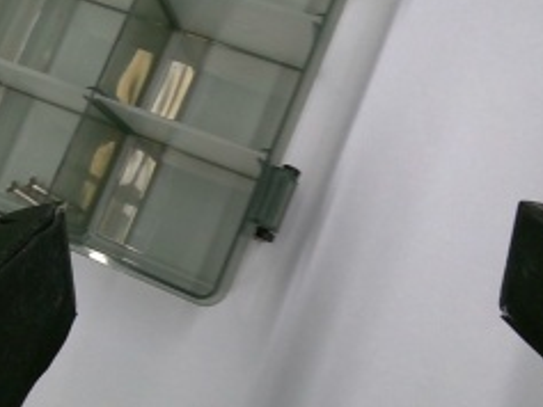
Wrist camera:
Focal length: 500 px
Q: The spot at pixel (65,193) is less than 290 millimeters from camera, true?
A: yes
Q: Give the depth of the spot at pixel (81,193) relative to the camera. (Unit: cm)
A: 18.4 centimeters
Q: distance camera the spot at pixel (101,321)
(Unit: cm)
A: 19.4 centimeters
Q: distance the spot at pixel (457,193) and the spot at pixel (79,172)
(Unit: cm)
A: 14.1 centimeters
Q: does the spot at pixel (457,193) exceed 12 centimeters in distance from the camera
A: yes
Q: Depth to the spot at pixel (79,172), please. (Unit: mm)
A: 176 millimeters
